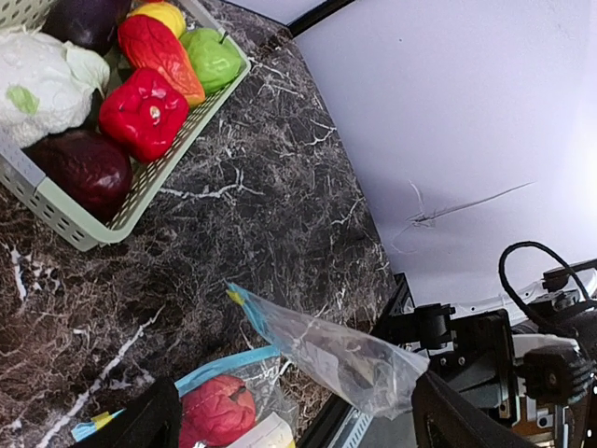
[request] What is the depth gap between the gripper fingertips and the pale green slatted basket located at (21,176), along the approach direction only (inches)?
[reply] 2.9 inches.
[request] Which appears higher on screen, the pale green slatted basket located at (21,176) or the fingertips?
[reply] The pale green slatted basket located at (21,176).
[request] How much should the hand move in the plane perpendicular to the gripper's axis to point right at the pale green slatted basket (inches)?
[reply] 6.2 inches left, then 2.2 inches up.
